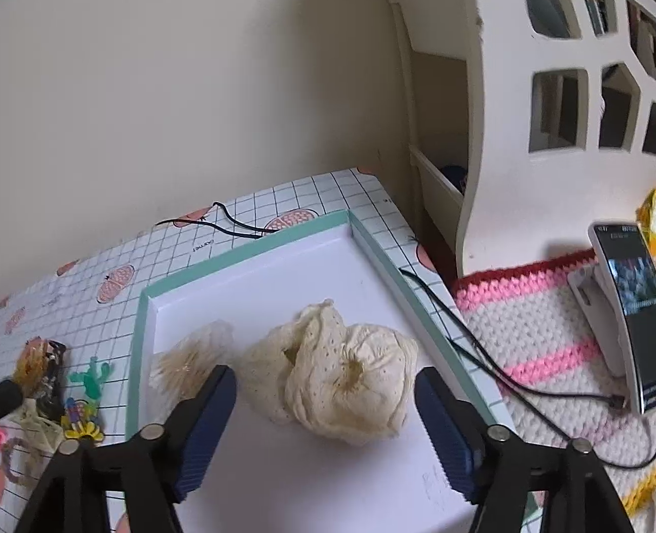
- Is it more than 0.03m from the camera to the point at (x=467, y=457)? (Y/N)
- Y.
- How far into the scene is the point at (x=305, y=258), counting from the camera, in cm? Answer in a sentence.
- The point at (x=305, y=258) sits 29.5cm from the camera.
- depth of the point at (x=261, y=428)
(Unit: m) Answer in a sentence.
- From where the picture was taken, the point at (x=261, y=428) is about 0.180m away.
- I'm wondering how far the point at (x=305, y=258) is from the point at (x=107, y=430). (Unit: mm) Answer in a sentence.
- The point at (x=107, y=430) and the point at (x=305, y=258) sit about 246mm from each other.
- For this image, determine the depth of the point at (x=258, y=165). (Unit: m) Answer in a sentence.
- Looking through the camera, the point at (x=258, y=165) is about 0.449m away.
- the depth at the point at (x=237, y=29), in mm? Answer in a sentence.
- Seen from the camera, the point at (x=237, y=29) lies at a depth of 313mm.
